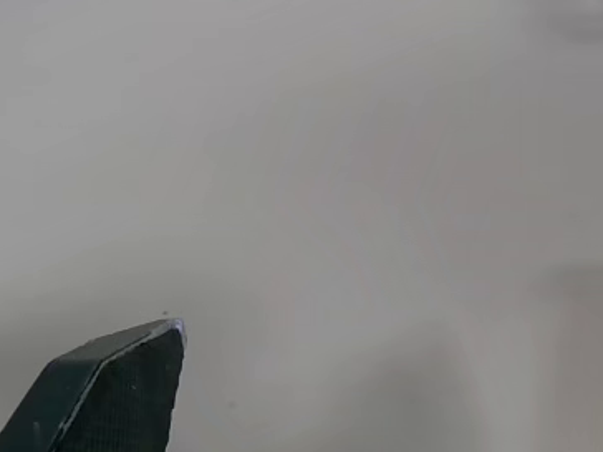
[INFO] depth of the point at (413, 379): 6.0 in.
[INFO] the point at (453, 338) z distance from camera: 6.3 in.
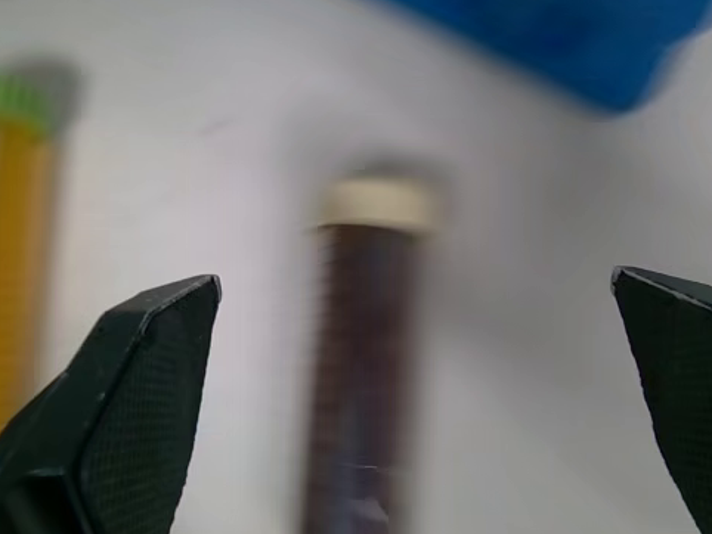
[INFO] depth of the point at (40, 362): 7.1 in.
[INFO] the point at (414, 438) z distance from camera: 6.5 in.
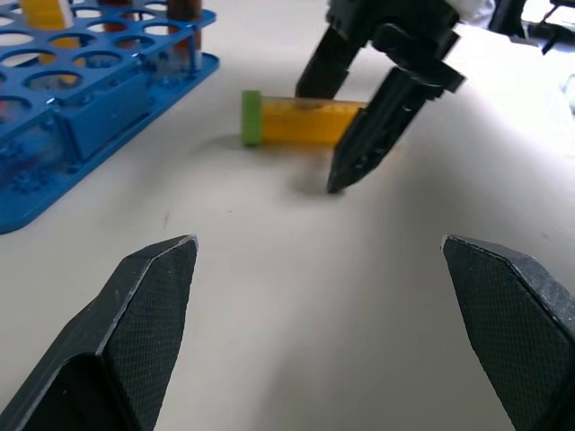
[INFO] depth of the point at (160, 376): 2.9 in.
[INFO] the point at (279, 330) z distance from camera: 5.5 in.
